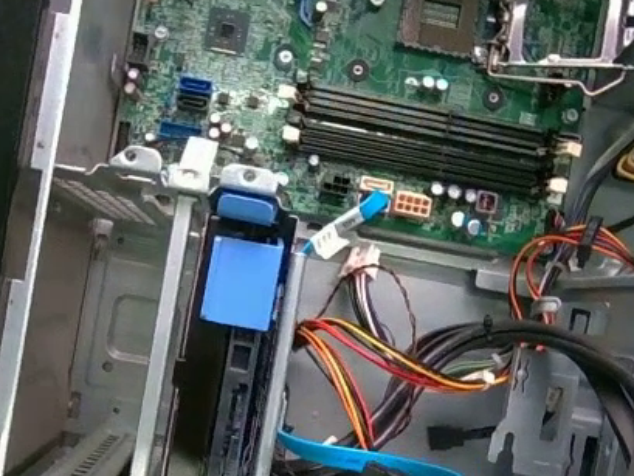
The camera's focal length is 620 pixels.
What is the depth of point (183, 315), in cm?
19.5
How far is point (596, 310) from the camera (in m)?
0.290
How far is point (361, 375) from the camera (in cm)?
34.3
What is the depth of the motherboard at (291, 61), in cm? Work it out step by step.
Physical span ≈ 24.2 cm
Edges: (131, 39), (583, 101)
Span in pixels = √((583 − 131)² + (101 − 39)²) = 456 px
Distance from the camera = focal length × physical span ÷ span in pixels = 620 × 24.2 ÷ 456 = 32.9 cm
